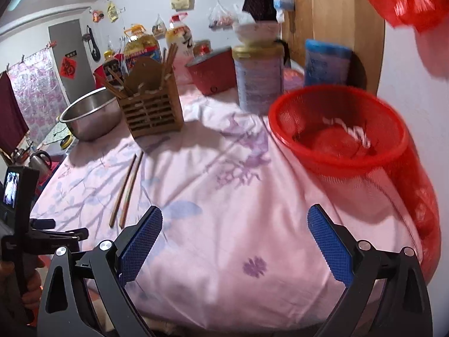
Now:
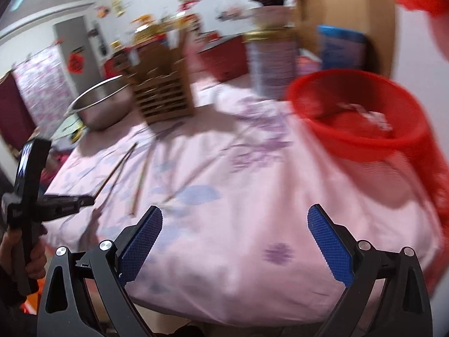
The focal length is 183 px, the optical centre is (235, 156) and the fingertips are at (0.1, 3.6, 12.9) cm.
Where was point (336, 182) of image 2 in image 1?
[313, 199]
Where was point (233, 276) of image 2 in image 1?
[214, 286]
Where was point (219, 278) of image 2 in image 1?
[200, 288]
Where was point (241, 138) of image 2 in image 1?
[224, 155]
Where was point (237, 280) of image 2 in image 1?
[217, 290]
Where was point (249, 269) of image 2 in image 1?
[228, 280]
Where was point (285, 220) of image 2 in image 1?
[262, 236]
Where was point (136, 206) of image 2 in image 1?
[125, 218]
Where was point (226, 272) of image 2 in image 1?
[207, 282]
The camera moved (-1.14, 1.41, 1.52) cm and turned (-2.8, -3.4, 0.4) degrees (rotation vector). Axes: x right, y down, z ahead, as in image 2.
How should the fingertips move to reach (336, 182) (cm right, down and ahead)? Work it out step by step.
In image 1: (313, 199)
Lens distortion: too large to triangulate
Depth by eye ≈ 22.3 cm
Right of the camera ≈ 14.0 cm
Down from the camera ≈ 3.6 cm
From the fingertips = (right, down, depth) - fingertips = (14.0, 3.6, 22.3) - (0.1, 3.6, 12.9) = (13.9, 0.0, 9.4) cm
Is that point where the fingertips would close? no
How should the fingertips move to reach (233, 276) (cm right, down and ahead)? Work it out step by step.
In image 1: (214, 286)
Lens distortion: too large to triangulate
Depth by eye ≈ 15.7 cm
Right of the camera ≈ -0.2 cm
Down from the camera ≈ 12.3 cm
From the fingertips = (right, down, depth) - fingertips = (-0.2, 12.3, 15.7) - (0.1, 3.6, 12.9) = (-0.3, 8.7, 2.8) cm
Is that point where the fingertips would close? no
